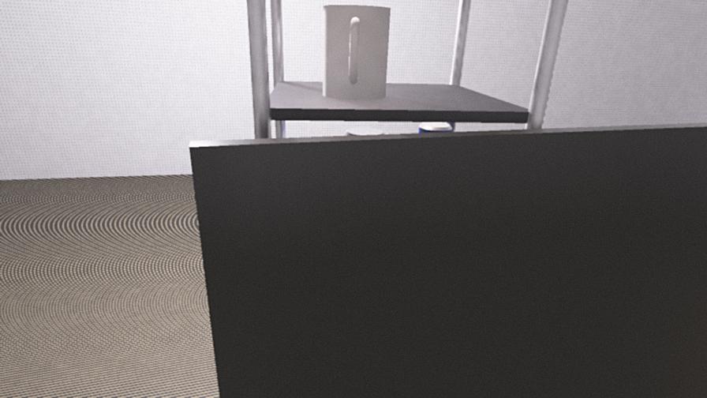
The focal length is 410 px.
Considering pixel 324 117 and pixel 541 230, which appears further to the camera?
pixel 541 230

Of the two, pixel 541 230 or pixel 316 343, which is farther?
pixel 541 230

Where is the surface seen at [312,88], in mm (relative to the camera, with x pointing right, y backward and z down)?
(-62, -617, -169)

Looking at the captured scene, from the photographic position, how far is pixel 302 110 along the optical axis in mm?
444

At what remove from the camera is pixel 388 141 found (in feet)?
1.306

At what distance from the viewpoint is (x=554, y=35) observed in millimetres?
433

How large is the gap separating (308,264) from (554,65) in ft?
1.131

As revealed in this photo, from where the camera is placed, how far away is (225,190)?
0.370 meters

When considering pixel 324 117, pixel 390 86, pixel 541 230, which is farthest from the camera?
pixel 390 86

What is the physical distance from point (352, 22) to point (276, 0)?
252 millimetres

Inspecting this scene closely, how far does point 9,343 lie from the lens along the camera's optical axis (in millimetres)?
1491

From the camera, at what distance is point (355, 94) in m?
0.510

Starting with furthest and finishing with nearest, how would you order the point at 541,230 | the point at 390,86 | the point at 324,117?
the point at 390,86
the point at 541,230
the point at 324,117

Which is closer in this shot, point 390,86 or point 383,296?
point 383,296

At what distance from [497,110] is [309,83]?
0.329 meters

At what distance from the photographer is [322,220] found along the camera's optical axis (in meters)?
0.409

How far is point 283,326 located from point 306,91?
1.062ft

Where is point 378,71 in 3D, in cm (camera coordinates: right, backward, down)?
(3.1, -51.1, -16.1)

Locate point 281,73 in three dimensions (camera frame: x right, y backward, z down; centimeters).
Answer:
(-12.3, -68.8, -21.4)

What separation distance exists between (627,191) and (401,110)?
317 millimetres

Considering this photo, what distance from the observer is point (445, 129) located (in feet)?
2.108

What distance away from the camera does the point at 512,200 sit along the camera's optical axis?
1.541 feet

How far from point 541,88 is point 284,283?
356 mm
